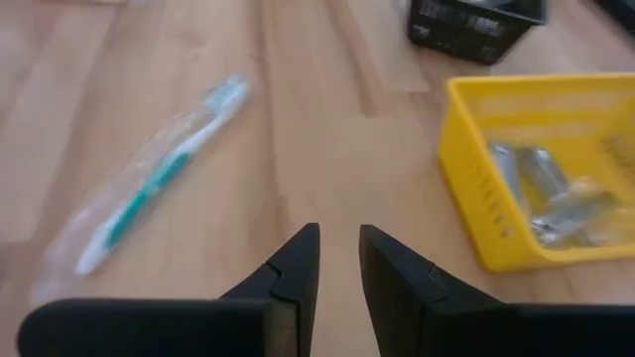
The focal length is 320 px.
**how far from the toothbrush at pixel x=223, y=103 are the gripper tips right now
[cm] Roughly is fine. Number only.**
16

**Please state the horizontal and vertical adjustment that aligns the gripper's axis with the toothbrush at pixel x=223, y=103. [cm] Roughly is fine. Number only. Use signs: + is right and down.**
-8, -3

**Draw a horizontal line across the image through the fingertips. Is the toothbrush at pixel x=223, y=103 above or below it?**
above

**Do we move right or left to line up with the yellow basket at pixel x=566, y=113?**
right

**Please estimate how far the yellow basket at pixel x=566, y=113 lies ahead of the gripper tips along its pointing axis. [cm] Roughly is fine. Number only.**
13

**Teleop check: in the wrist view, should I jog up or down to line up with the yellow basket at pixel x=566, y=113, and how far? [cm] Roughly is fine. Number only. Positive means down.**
-2

